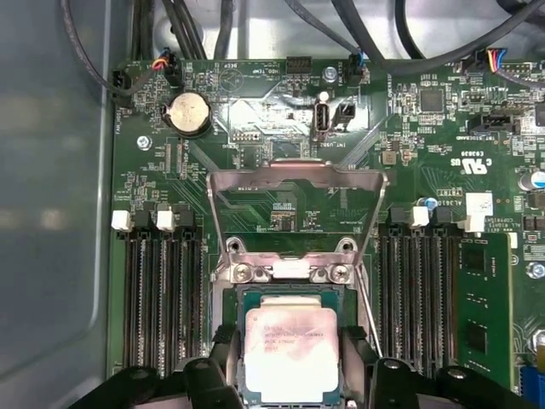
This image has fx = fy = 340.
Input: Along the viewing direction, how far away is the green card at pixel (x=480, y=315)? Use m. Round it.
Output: Around 0.14 m.
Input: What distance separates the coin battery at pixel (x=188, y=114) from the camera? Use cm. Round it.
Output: It's roughly 17 cm from the lens.
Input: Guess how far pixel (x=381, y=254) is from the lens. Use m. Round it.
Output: That's 0.16 m.
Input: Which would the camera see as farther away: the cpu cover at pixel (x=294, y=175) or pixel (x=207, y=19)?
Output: Pixel (x=207, y=19) is the farther one.
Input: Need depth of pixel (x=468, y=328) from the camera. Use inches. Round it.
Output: Looks like 6 in.
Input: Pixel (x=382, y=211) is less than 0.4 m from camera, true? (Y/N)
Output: Y
